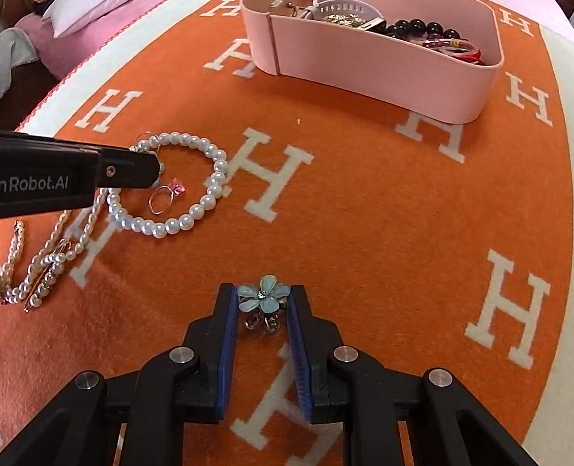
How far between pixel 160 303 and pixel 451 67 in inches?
7.48

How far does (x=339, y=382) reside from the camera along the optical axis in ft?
0.245

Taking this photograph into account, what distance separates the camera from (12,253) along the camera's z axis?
0.152 meters

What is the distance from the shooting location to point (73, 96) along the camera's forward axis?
0.734ft

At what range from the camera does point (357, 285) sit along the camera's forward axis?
5.23 inches

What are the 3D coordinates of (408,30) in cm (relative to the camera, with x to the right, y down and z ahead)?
(10.2, -15.9, 19.8)

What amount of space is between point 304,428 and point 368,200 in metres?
0.108

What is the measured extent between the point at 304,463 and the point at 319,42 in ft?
0.697

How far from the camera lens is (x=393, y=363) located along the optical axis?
0.117 meters

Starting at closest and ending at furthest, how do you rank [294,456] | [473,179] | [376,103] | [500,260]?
[294,456]
[500,260]
[473,179]
[376,103]

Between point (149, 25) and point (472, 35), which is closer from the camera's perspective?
point (472, 35)

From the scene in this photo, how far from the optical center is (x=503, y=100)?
175mm

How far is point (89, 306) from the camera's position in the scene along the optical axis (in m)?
0.137

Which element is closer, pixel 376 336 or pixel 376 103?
pixel 376 336

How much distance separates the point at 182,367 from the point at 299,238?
0.279 feet

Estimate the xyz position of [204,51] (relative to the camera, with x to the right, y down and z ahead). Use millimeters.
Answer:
(-67, -151, 222)

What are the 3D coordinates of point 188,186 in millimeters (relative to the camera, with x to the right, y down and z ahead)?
(-53, -25, 162)

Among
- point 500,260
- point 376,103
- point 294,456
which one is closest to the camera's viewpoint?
point 294,456

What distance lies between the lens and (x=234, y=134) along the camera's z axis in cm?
17.5

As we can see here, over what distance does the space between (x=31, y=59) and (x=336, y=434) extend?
1392mm

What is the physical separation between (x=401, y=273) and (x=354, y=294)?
24 mm

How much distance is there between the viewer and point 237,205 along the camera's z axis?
0.507 ft

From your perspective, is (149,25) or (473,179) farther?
(149,25)
